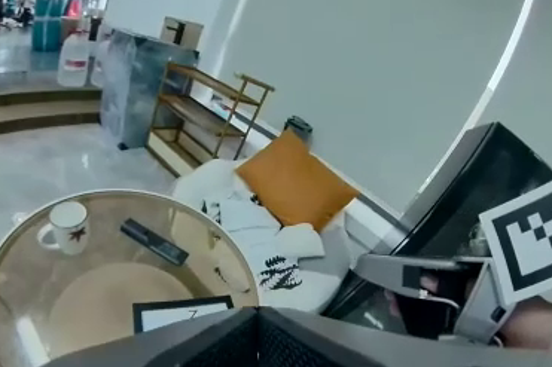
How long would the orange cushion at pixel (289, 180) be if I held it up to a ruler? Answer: 0.511 m.
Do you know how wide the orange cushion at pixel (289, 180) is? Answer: 0.362 m.
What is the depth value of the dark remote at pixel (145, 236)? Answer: 0.496 m.
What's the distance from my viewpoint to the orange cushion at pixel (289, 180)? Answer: 1.117 m.
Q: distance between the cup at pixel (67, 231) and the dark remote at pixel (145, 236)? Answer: 0.177 m.
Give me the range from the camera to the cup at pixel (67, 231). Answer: 0.346 m.
